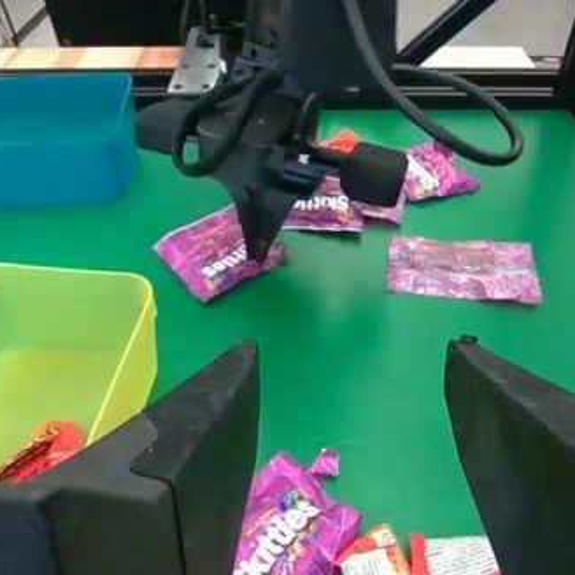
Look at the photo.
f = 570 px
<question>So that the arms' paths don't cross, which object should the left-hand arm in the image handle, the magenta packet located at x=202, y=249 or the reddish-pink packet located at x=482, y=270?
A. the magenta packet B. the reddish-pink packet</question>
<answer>A</answer>
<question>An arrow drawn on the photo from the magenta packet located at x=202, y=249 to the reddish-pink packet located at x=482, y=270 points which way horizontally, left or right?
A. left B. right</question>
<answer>B</answer>
